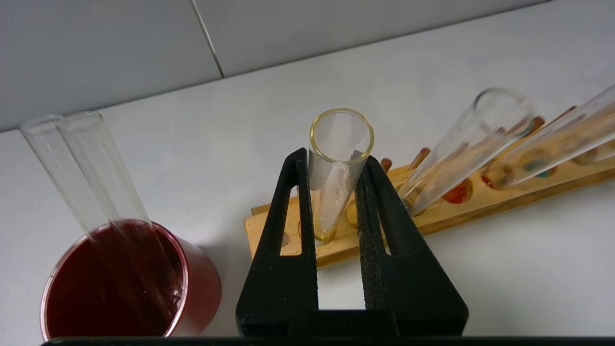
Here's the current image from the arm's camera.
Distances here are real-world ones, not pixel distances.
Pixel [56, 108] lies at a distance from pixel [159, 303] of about 243 mm.
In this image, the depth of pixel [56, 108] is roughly 316 mm.
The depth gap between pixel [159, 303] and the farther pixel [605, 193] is 63 mm.
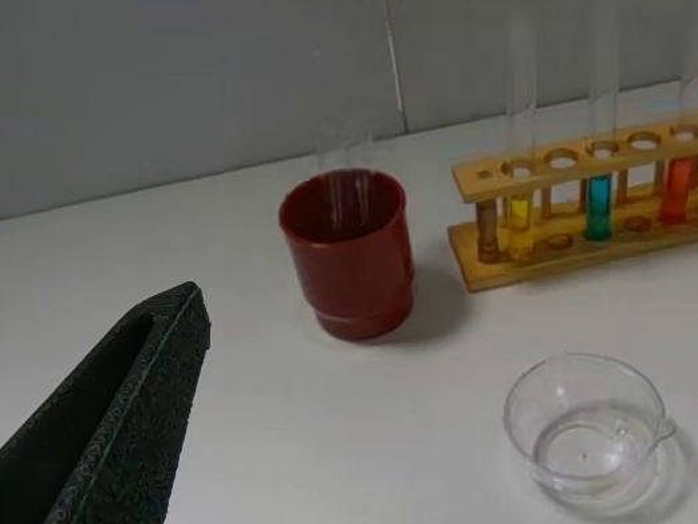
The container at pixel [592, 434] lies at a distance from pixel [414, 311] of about 155 mm.
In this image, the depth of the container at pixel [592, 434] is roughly 486 mm.
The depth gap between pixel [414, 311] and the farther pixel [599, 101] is 144 mm.
